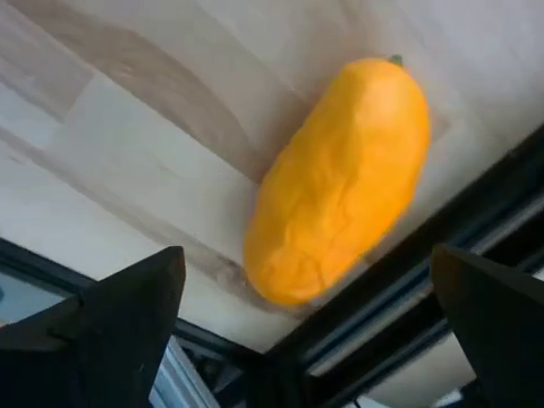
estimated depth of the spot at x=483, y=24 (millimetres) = 148
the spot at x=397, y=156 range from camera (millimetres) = 126
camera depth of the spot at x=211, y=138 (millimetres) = 159
